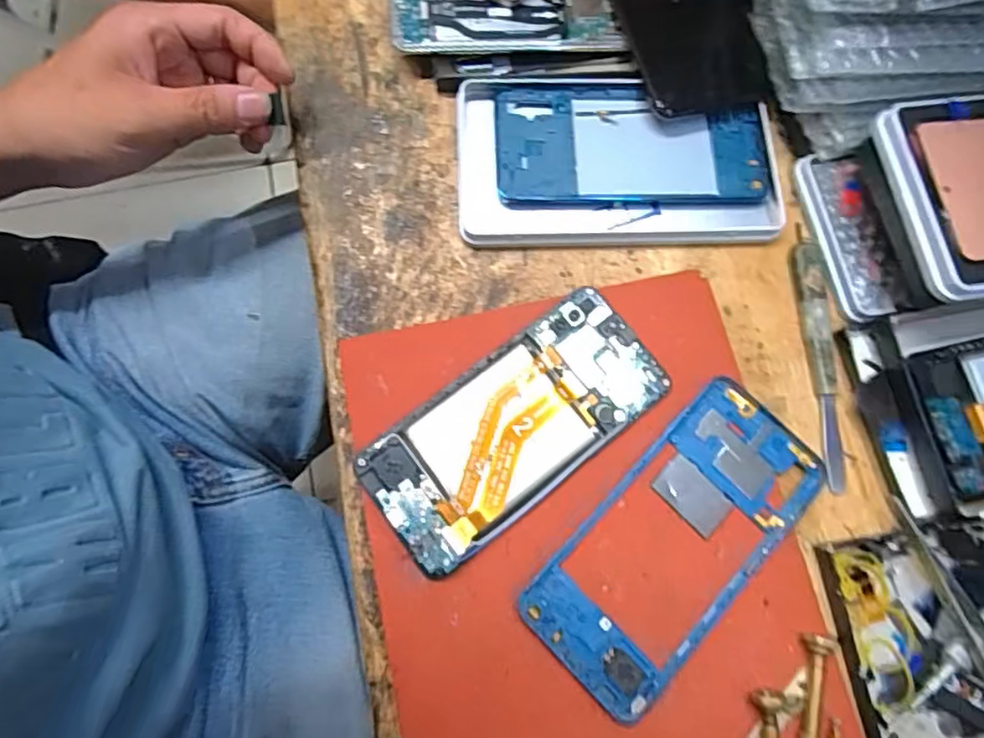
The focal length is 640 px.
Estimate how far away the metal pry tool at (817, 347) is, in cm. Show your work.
Edges: (800, 233), (842, 494)
Actual span across the view ≈ 14.2 cm
Span in the image = √((842 - 800)² + (494 - 233)²) = 264 px
Distance = focal length · actual span / span in the image = 640 · 14.2 / 264 = 34.4 cm
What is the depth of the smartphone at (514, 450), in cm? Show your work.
Edges: (388, 525), (635, 333)
Actual span across the view ≈ 15.7 cm
Span in the image = √((635 - 388)² + (525 - 333)²) = 313 px
Distance = focal length · actual span / span in the image = 640 · 15.7 / 313 = 32.1 cm
